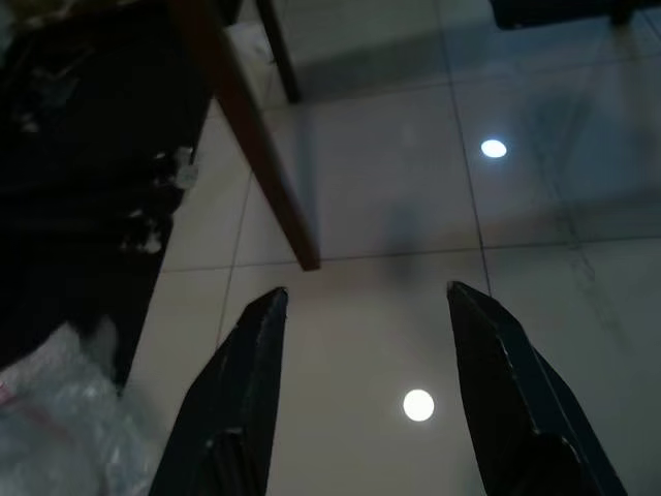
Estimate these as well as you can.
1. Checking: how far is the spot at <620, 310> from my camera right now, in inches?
That's 29.4 inches.
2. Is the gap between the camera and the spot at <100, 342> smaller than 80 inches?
yes
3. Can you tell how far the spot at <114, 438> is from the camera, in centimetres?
Roughly 70.9 centimetres from the viewpoint.
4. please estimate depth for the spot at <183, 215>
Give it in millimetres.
Around 1032 millimetres.
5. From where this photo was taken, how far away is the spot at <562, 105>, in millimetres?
It's roughly 1012 millimetres from the lens.
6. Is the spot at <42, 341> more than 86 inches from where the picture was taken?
no
